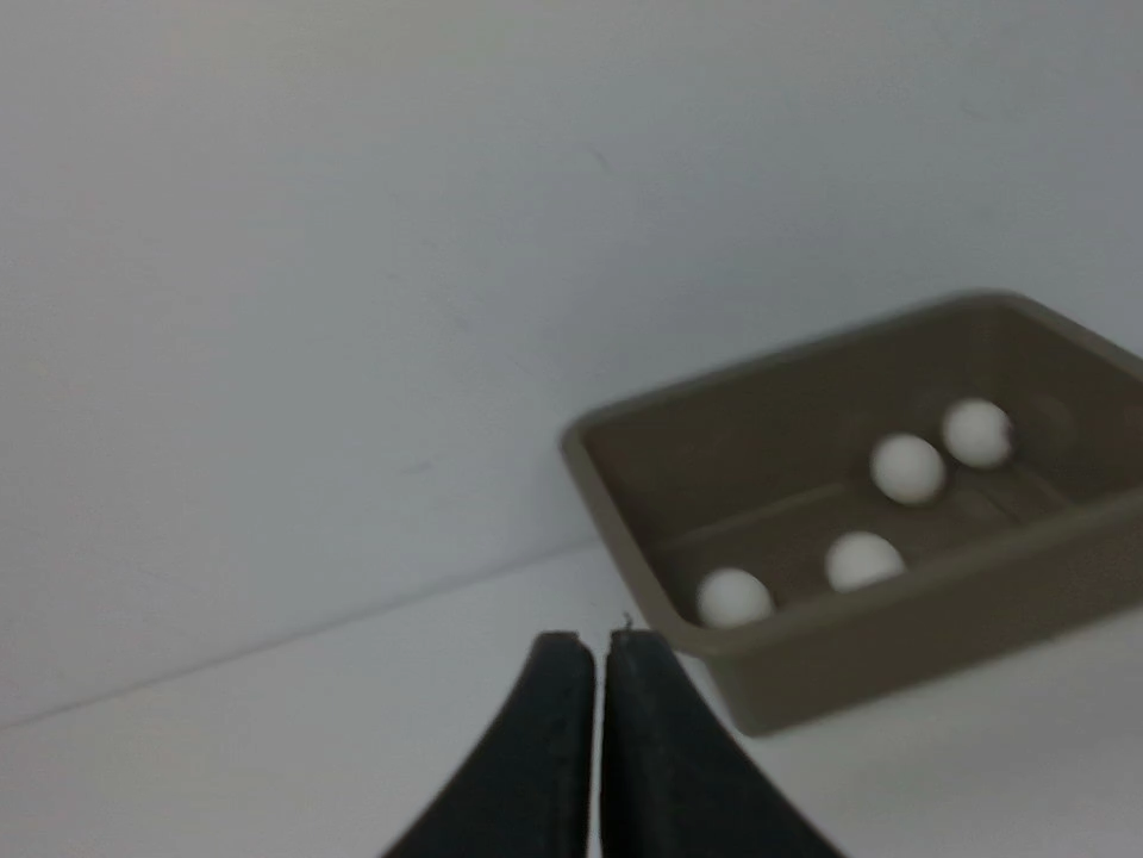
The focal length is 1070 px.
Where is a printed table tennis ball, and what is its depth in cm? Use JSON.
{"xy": [907, 468], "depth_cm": 63.6}
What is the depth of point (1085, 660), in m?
0.540
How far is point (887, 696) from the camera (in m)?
0.510
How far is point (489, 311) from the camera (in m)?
0.587
